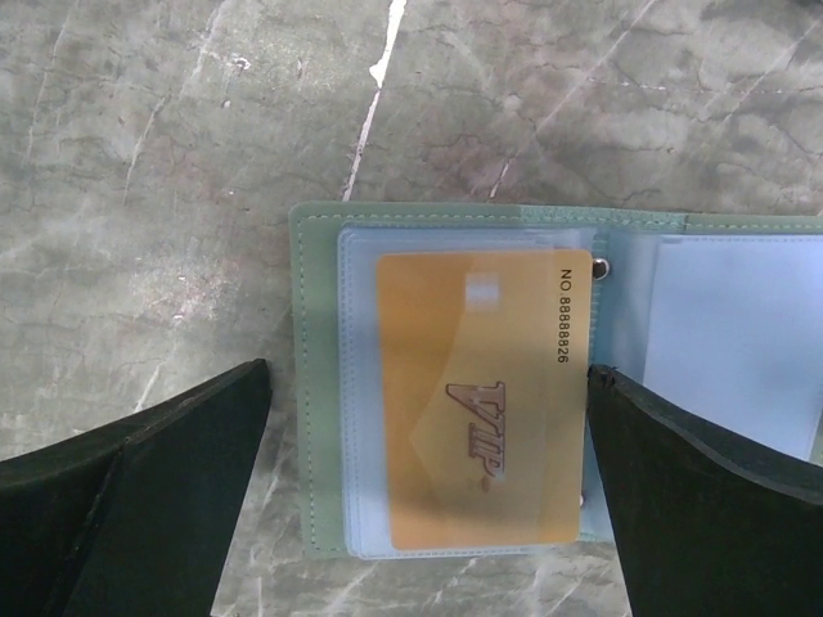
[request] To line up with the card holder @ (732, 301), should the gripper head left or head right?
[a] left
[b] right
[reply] b
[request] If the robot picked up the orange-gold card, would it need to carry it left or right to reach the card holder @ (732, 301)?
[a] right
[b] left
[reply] a
